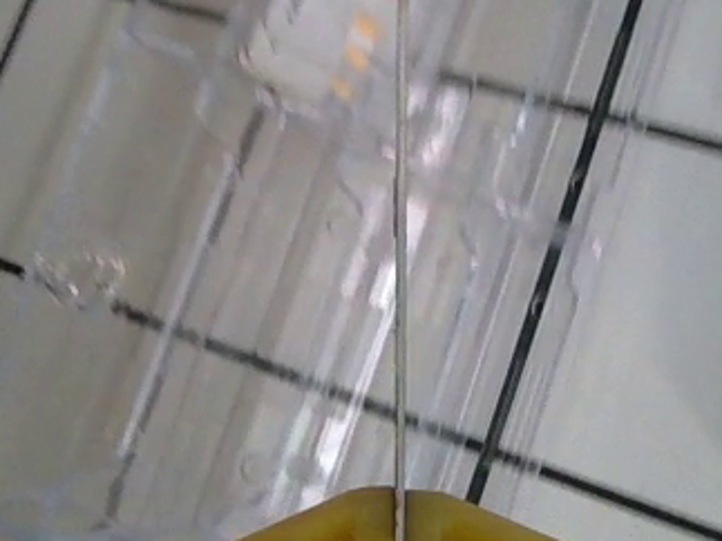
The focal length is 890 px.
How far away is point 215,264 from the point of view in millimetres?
273

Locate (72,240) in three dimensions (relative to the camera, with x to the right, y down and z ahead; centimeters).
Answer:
(-9.3, -1.0, 28.7)

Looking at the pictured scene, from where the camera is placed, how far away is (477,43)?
262 mm

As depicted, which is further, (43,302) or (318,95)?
(43,302)

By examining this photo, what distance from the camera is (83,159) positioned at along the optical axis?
0.29 m

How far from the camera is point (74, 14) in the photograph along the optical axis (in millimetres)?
301

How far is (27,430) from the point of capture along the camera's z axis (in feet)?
0.92

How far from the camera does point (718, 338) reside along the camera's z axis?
0.23 m

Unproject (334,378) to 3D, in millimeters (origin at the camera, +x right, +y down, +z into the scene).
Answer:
(-8, 31, 257)

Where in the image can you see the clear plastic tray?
(182, 280)

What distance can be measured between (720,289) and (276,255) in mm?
127

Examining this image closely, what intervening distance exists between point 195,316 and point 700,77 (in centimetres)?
16.4

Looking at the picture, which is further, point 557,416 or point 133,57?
point 133,57

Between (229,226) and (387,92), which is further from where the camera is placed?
(229,226)

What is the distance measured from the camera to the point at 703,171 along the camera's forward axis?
0.24 metres

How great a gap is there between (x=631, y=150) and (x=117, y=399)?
0.17 meters

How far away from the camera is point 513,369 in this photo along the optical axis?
24.6cm

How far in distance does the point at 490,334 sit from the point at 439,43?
0.292 feet
